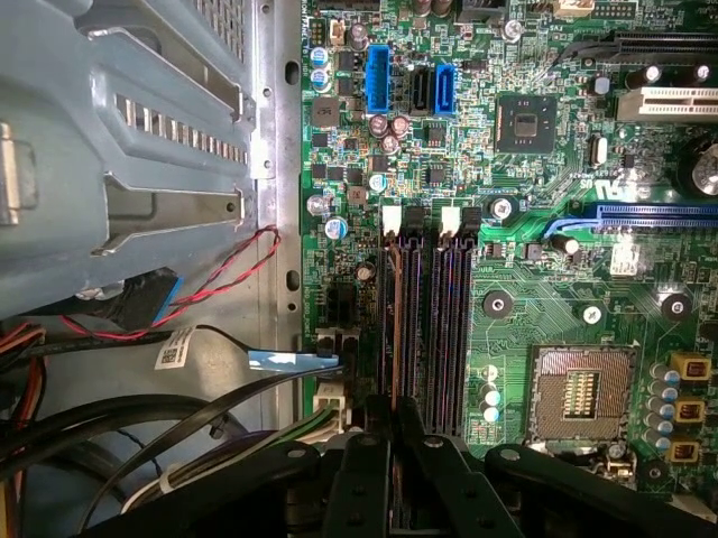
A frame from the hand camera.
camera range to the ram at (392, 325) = 0.169 m
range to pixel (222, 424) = 0.182 m
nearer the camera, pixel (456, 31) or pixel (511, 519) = Pixel (511, 519)
